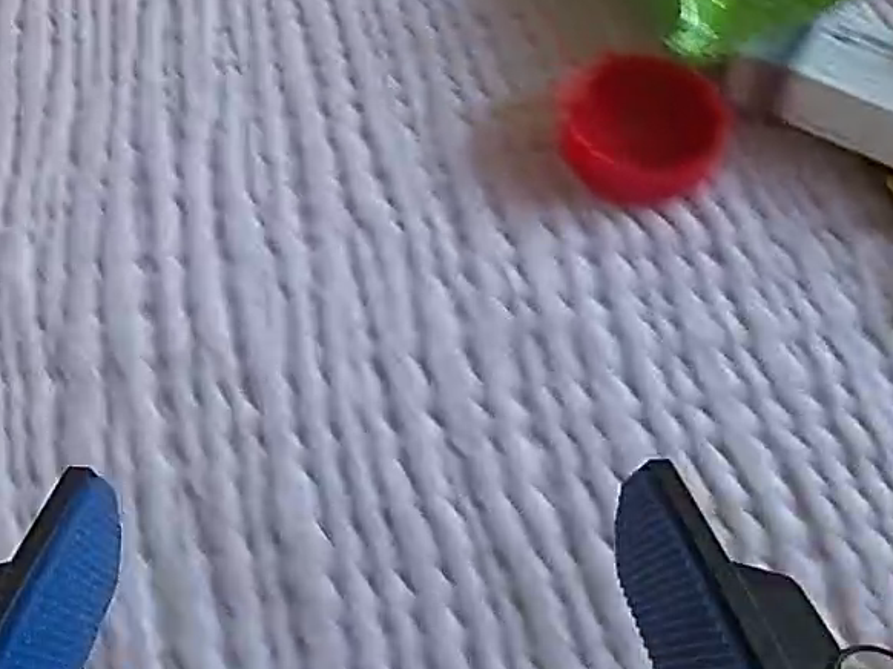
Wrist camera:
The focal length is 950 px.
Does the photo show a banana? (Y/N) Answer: N
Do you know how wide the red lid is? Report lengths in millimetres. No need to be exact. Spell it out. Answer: forty-six millimetres
